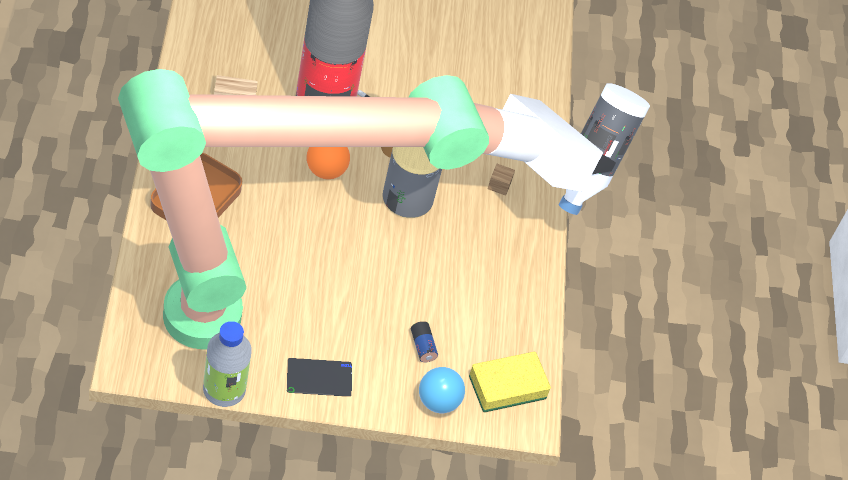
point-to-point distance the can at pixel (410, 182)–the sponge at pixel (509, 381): 0.32 m
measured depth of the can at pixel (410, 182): 2.55 m
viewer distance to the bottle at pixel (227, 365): 2.31 m
